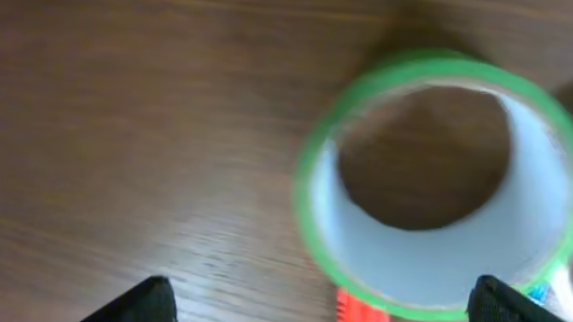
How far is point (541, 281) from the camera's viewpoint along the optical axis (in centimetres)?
11.5

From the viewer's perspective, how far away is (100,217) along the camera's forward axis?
220 millimetres

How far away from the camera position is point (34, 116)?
20.7cm

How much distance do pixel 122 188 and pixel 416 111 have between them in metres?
0.15

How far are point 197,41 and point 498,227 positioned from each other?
0.483 ft

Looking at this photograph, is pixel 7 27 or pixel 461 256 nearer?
pixel 461 256

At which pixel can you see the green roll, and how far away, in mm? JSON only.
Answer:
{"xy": [440, 185], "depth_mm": 169}

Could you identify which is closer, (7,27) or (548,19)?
(548,19)

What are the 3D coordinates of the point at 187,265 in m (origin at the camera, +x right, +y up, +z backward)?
(-0.053, -0.056, -0.217)

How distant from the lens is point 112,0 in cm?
17.7

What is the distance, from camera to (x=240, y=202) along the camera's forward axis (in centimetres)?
19.6

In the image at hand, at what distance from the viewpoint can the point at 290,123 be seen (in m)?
0.18

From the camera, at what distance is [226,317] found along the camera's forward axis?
0.734 ft

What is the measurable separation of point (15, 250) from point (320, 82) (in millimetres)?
206

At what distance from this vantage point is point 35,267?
243 millimetres

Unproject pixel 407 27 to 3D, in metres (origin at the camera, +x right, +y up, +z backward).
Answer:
(0.048, 0.053, -0.151)

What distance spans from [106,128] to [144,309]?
138 mm
